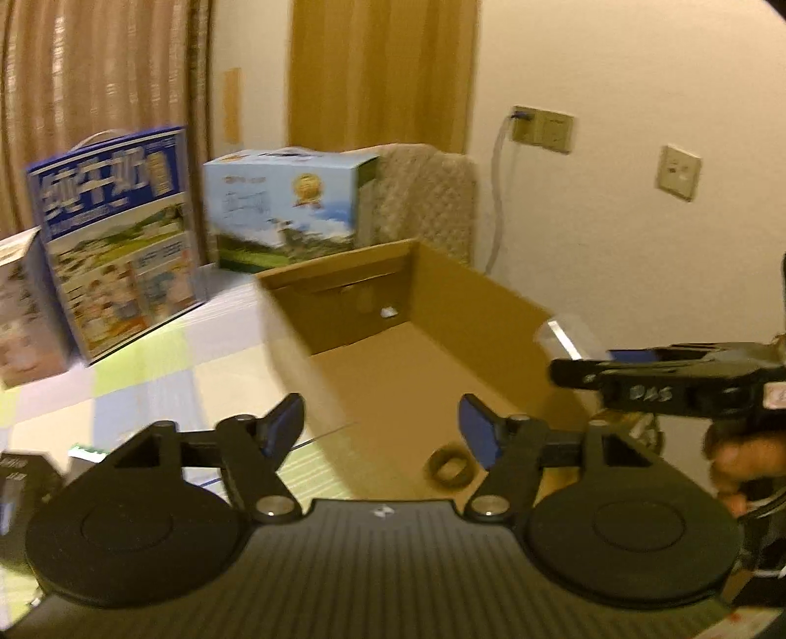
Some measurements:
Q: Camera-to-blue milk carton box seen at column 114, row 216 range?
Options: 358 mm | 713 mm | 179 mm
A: 358 mm
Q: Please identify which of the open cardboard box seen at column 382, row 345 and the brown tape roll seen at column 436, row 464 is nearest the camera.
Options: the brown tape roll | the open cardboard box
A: the brown tape roll
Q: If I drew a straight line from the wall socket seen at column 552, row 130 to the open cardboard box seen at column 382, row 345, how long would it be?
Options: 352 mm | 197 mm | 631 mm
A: 631 mm
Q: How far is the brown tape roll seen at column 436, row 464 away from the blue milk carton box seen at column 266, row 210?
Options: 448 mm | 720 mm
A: 448 mm
